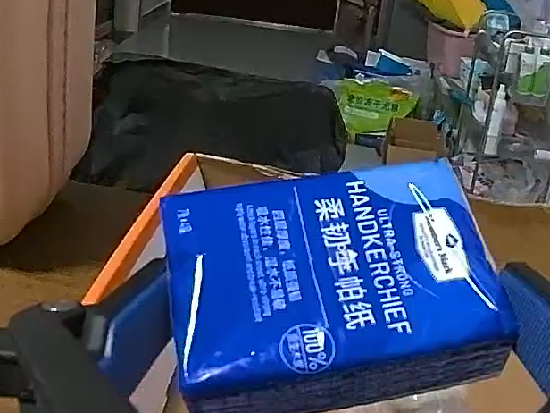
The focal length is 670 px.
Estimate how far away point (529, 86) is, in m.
1.820
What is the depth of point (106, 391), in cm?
7.4
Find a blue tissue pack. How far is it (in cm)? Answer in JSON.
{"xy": [353, 288], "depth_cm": 13.3}
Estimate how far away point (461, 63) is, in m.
2.417
